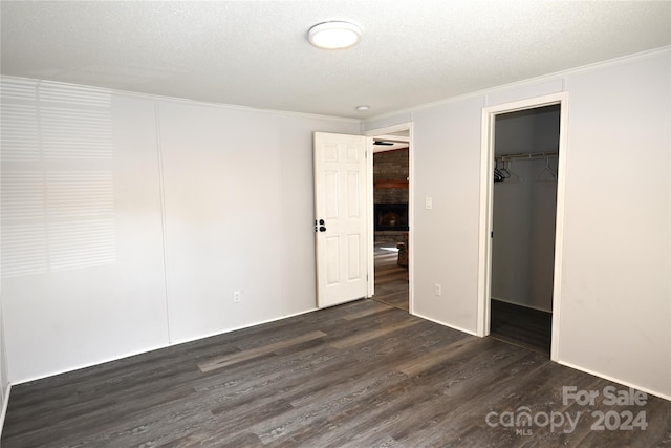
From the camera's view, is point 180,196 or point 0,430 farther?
point 180,196

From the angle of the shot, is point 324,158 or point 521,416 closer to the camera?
point 521,416

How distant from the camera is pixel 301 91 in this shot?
3311mm

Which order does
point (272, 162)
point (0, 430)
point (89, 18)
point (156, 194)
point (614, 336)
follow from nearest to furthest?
point (89, 18), point (0, 430), point (614, 336), point (156, 194), point (272, 162)

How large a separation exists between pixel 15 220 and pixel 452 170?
3.67 metres

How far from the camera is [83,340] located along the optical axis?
10.3 ft

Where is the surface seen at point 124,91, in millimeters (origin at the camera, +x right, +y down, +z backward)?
(-1760, -1101, -3186)

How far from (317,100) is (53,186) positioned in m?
2.29

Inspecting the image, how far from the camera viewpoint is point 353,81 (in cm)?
302

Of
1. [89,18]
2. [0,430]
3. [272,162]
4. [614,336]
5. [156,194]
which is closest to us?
[89,18]

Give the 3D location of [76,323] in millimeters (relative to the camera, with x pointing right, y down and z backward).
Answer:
(-2111, 810, -3111)

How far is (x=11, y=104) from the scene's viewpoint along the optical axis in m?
2.79

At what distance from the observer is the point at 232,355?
132 inches

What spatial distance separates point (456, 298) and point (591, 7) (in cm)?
268

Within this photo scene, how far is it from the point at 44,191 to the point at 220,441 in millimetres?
2286

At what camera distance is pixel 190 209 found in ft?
11.8

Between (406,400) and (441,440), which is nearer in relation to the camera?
(441,440)

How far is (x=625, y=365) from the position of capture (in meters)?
2.72

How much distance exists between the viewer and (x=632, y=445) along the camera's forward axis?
2.13 meters

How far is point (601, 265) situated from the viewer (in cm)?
279

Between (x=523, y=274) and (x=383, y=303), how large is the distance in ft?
5.54

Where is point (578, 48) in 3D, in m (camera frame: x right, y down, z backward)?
(1.53, -1.10, -2.41)

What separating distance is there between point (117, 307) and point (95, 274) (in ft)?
1.15
